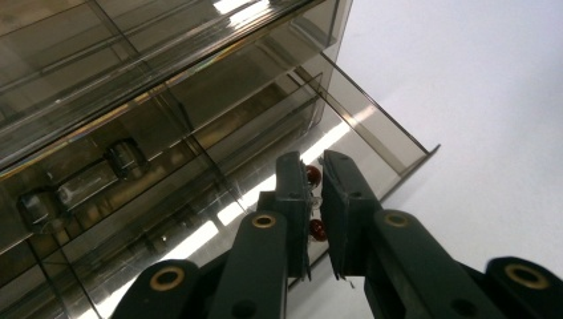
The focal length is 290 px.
**Question:** At which pixel can you see the pulled-out drawer, and how far away, in inches?
**Answer:** (371, 125), 7.7 in

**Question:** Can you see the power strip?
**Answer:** Nope

